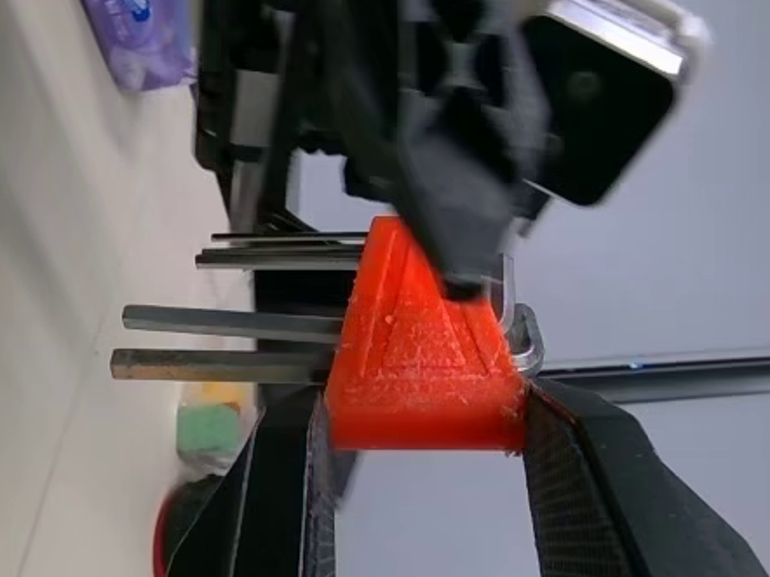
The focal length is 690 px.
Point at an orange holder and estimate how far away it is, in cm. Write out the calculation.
Position in the image: (420, 354)
Edges: (340, 333), (506, 333)
Span in pixels = 506 - 340 = 166 px
True span ~ 2.7 cm
Depth = focal length * true span / span in pixels = 690 * 2.7 / 166 = 11.2 cm
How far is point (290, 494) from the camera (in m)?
0.069
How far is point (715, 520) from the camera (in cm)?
6.8
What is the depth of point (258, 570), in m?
0.063
